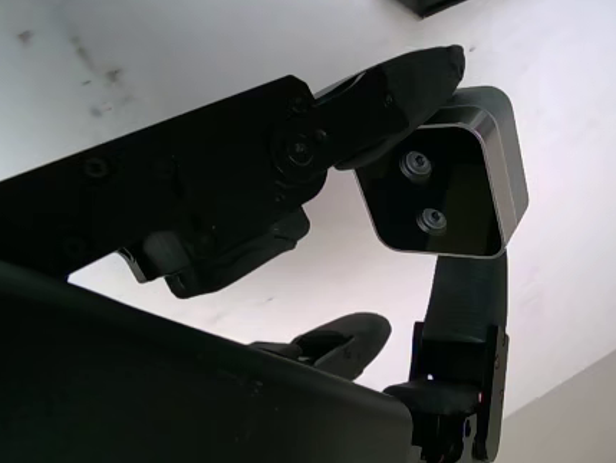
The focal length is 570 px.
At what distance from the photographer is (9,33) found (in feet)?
0.622

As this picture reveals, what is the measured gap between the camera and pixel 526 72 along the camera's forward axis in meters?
0.277

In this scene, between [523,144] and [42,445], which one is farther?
[523,144]

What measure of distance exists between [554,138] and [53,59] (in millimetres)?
255

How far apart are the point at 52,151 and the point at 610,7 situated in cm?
26.3

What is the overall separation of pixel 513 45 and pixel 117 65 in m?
0.176

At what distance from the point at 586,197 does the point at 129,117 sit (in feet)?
0.953

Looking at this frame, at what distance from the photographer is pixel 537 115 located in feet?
0.980

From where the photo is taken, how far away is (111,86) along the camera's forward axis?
21.1 cm

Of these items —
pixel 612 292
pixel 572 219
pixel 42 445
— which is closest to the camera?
pixel 42 445

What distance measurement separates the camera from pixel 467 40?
253 mm

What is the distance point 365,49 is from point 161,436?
0.676 ft

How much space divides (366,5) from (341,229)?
0.378ft

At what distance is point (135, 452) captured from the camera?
59 millimetres

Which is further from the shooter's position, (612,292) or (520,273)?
(612,292)

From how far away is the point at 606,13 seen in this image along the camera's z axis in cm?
27.2

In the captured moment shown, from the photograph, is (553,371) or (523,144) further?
(553,371)

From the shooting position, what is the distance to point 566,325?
47.3 centimetres

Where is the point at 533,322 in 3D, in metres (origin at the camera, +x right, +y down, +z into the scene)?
(0.185, 0.075, 0.445)

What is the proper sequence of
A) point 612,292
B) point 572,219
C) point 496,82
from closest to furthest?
1. point 496,82
2. point 572,219
3. point 612,292

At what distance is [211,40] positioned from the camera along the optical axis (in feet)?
0.701

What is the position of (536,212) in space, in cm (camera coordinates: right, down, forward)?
(14.6, -1.3, 35.0)

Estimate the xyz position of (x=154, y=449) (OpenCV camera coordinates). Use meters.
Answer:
(-0.016, 0.023, 0.060)
